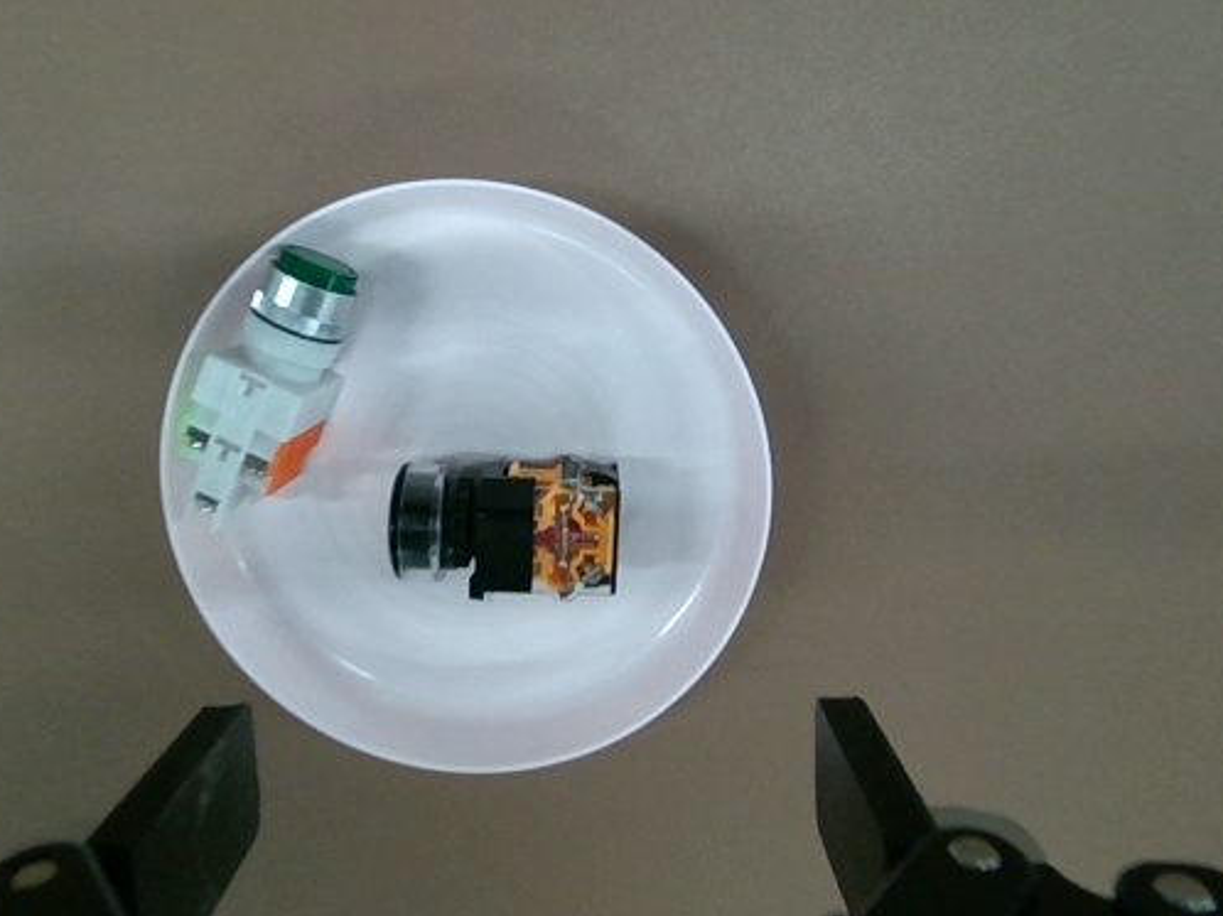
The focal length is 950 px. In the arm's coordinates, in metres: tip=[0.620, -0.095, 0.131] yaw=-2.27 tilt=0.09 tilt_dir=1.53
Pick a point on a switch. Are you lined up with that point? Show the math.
Switch: pixel (512, 529)
Spot straight below the gripper: (583, 512)
Error right in the image ≈ -0.020 m
Error up in the image ≈ -0.004 m
Image right, in the arm's axes = (cos(yaw), sin(yaw)) = (cos(-2.27), sin(-2.27)) = (-0.644, -0.765)
Image up, in the arm's axes = (-sin(yaw), cos(yaw)) = (0.765, -0.644)
Move = error right · image right + error up · image up = -0.020 · (-0.644, -0.765) + (-0.004) · (0.765, -0.644) = (0.010, 0.018) m
Target = tip + move = (0.620, -0.095) + (0.010, 0.018) = (0.630, -0.077) m
Length of the move = √(0.010² + 0.018²) = 0.021 m
Lined up (within 0.02 m)? 0.021 ≥ 0.02, so no
